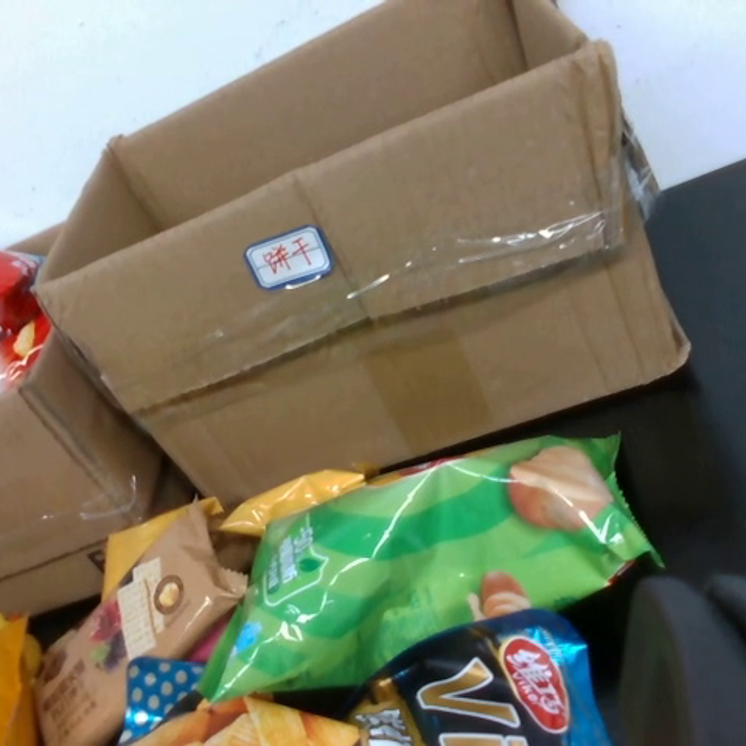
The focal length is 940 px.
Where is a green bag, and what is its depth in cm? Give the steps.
Position in the image: (434, 561)
Opposite edges: (224, 637), (617, 485)
Size in pixels = sqrt((617 - 224)^2 + (637 - 485)^2) = 421 px
Physical size: about 17.2 cm
Depth = focal length * physical size / size in pixels = 940 * 17.2 / 421 = 38.4 cm
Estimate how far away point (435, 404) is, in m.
0.50
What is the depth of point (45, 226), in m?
0.67
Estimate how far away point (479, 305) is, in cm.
45.1
